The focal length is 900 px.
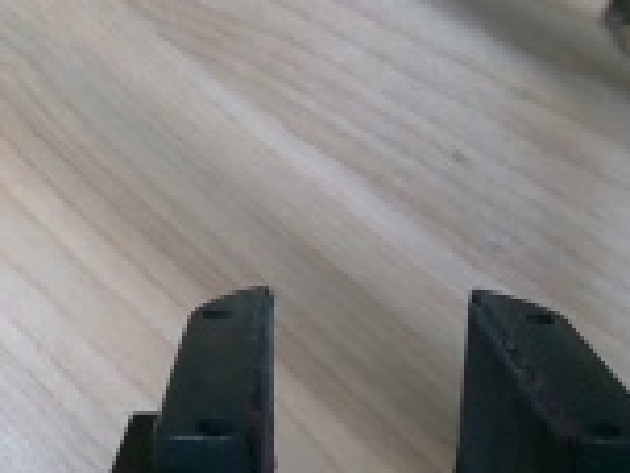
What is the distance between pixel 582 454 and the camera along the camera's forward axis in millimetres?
73

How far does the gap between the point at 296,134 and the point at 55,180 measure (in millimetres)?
43

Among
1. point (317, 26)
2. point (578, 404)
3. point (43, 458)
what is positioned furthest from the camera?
point (317, 26)

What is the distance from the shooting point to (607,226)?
0.507ft

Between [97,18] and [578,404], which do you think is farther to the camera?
[97,18]

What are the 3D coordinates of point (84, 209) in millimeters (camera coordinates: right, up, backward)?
(-40, 4, -159)

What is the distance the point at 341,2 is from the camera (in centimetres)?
16.9

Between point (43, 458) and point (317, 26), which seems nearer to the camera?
point (43, 458)

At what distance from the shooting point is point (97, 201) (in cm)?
15.9

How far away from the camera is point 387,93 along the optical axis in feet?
0.535

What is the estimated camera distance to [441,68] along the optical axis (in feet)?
0.539

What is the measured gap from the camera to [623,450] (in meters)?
0.072

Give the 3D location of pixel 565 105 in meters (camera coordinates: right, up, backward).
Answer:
(0.044, 0.022, -0.161)

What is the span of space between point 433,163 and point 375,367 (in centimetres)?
3.7

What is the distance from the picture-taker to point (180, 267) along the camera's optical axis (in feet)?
0.509

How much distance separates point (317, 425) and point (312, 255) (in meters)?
0.029

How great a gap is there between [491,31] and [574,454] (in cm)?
10.8

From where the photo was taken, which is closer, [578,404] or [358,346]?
[578,404]

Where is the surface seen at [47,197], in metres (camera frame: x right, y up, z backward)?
(-0.047, 0.007, -0.160)

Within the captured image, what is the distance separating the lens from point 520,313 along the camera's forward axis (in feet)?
0.321

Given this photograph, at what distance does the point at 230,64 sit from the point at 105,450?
0.072 meters

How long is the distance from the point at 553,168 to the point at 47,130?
0.089 meters

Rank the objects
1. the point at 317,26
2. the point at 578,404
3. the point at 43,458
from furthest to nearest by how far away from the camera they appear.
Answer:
the point at 317,26
the point at 43,458
the point at 578,404
